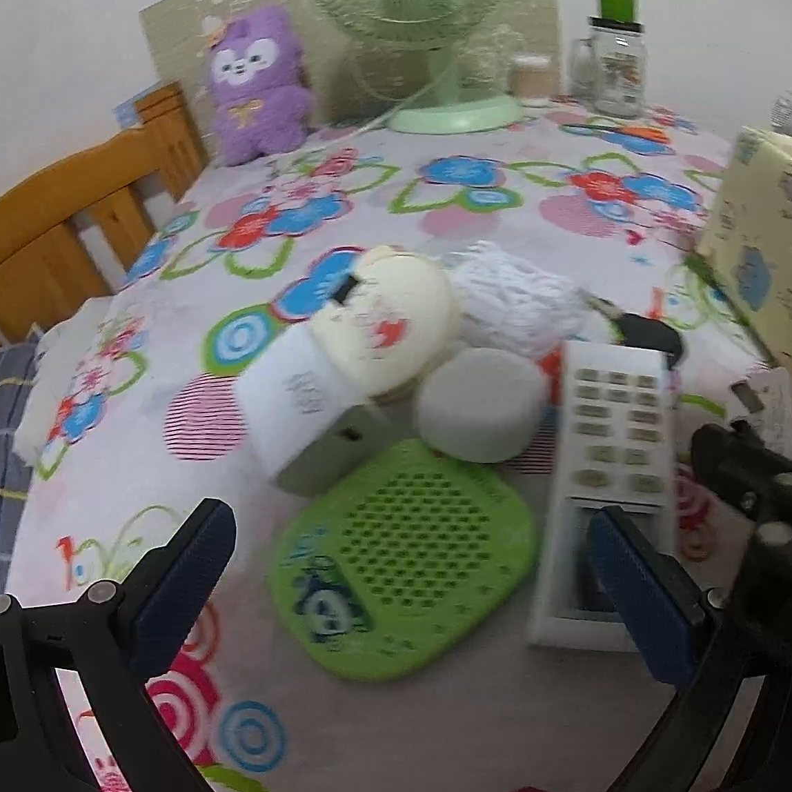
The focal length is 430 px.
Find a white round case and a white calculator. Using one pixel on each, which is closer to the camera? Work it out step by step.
White round case: at (480, 403), depth ~ 15.7 cm
White calculator: at (615, 445), depth ~ 13.2 cm
Comparison: 13.2 < 15.7
Closer to the camera: white calculator
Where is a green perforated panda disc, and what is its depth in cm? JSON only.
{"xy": [404, 562], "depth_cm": 13.4}
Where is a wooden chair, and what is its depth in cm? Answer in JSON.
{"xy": [59, 231], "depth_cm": 53.5}
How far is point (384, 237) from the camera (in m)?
0.28
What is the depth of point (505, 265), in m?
0.22
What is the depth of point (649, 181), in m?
0.30
